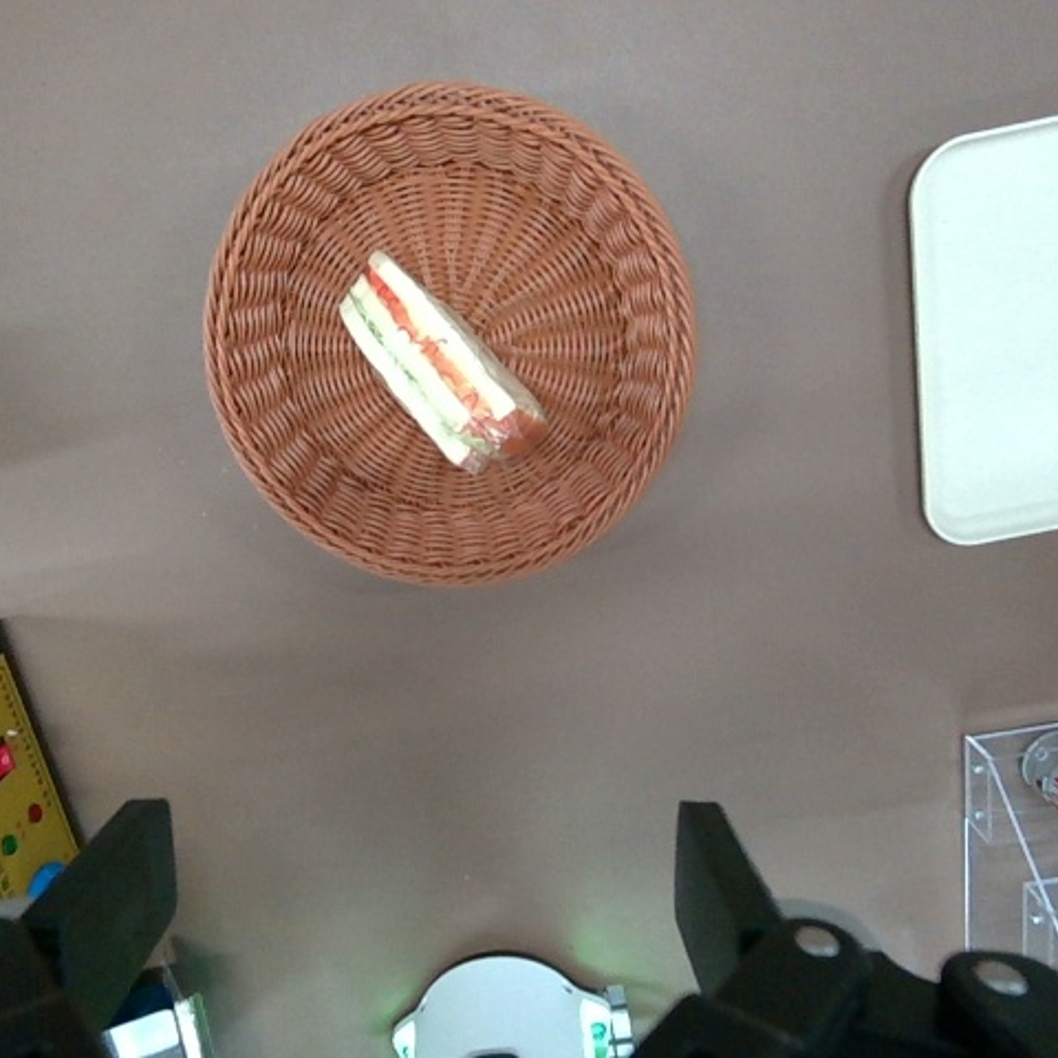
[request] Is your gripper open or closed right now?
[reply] The gripper is open, with its two fingers set wide apart.
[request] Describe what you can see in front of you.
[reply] A wrapped sandwich lies in a round reddish-brown wicker basket on a grey-brown surface, with a white tray to the right, part of a clear plastic container at the lower right, part of a yellow board at the lower left, a white rounded device at the bottom and black gripper fingers at the lower edge.
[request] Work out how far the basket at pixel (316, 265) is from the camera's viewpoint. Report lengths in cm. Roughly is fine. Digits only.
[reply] 53
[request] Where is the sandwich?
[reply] The sandwich is in the round wicker basket.
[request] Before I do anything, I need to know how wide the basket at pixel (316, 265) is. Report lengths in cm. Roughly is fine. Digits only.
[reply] 29
